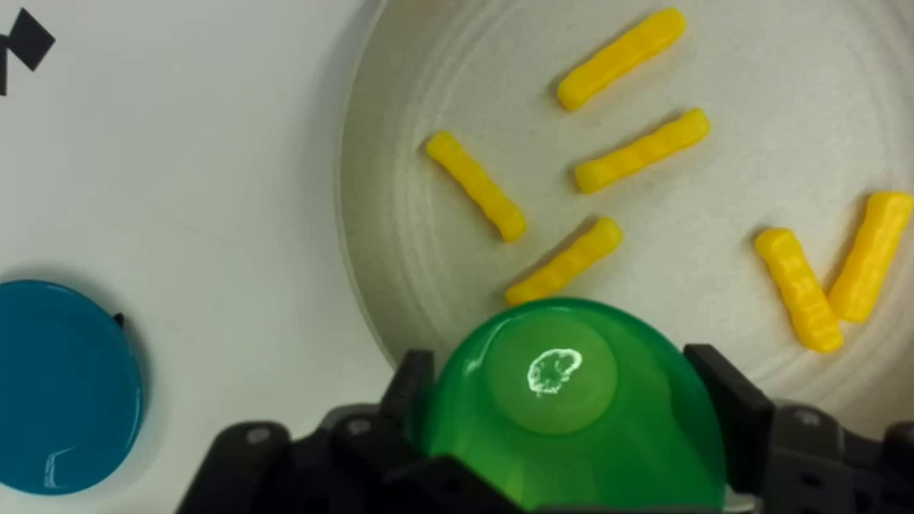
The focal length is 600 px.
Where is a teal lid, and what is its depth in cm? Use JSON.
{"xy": [39, 387], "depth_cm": 27.4}
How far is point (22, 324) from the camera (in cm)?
27.0
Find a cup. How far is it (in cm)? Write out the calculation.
Position in the image: (607, 457)
Endpoints: (433, 404), (711, 404)
Span in pixels = 711 - 433 = 278 px
Physical span ≈ 6.5 cm
Depth = focal length * physical span / span in pixels = 600 * 6.5 / 278 = 14.0 cm
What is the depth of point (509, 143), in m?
0.243
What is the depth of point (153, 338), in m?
0.272
